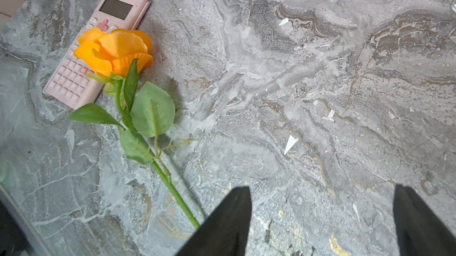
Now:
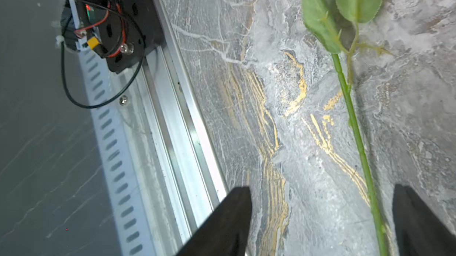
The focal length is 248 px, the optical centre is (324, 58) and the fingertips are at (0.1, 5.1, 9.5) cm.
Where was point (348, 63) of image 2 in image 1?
[172, 162]
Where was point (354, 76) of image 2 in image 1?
[178, 169]
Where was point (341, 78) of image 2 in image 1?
[163, 177]
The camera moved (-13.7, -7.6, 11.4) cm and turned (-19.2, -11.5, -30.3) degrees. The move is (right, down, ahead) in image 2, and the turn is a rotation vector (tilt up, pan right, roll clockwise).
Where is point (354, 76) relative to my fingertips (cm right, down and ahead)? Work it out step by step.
Same point in image 1: (178, 169)
Lens distortion: small
With the camera's turn undone = (178, 169) rotated by (19.2, 11.5, 30.3) degrees = (231, 14)
Parallax in x = 231 - 354 = -123 px
Pixels from centre = 231 - 324 = -93 px
Depth = (focal length * move right - pixels from centre * move ahead) / parallax = (248 * (-13.7) - (-93) * 11.4) / (-123) = (-3397.6 - (-1060.2)) / (-123) = -2337.4 / (-123) = 19.0 cm
Right of the camera = (x - centre x) * depth / focal length = (354 - 324) * 19.0 / 248 = 2.3 cm
Down from the camera = (y - centre y) * depth / focal length = (76 - 58) * 19.0 / 248 = 1.4 cm
From the fingertips = (right, down, depth) - fingertips = (2.3, 1.4, 19.0) - (0.1, 5.1, 9.5) = (2.2, -3.7, 9.5) cm
Between the fingers? no
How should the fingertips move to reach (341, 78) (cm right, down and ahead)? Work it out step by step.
Same point in image 1: (163, 177)
Lens distortion: small
With the camera's turn undone = (163, 177) rotated by (19.2, 11.5, 30.3) degrees = (218, 13)
Parallax in x = 218 - 341 = -123 px
Pixels from centre = 218 - 324 = -106 px
Depth = (focal length * move right - pixels from centre * move ahead) / parallax = (248 * (-13.7) - (-106) * 11.4) / (-123) = (-3397.6 - (-1208.4)) / (-123) = -2189.2 / (-123) = 17.8 cm
Right of the camera = (x - centre x) * depth / focal length = (341 - 324) * 17.8 / 248 = 1.2 cm
Down from the camera = (y - centre y) * depth / focal length = (78 - 58) * 17.8 / 248 = 1.4 cm
From the fingertips = (right, down, depth) - fingertips = (1.2, 1.4, 17.8) - (0.1, 5.1, 9.5) = (1.1, -3.7, 8.3) cm
Between the fingers? no
